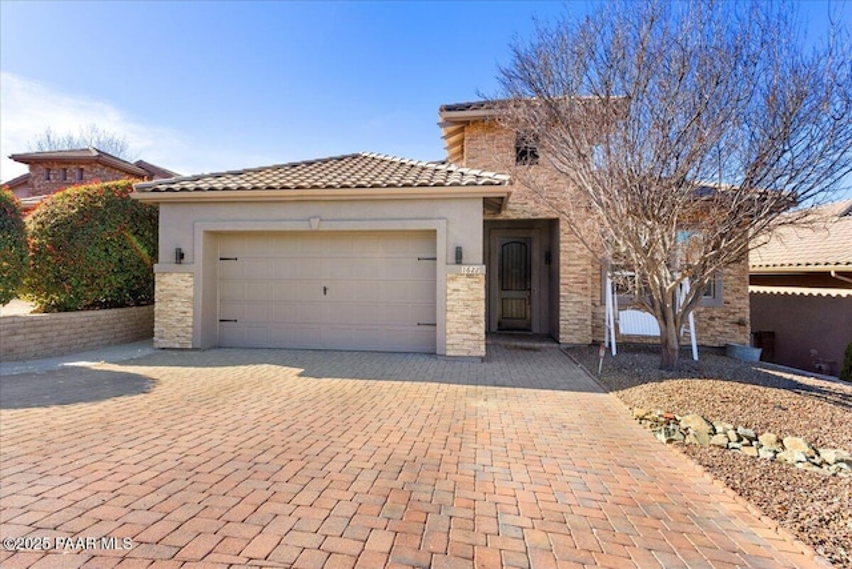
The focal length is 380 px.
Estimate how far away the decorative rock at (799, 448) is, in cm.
374.0
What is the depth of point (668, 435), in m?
4.180
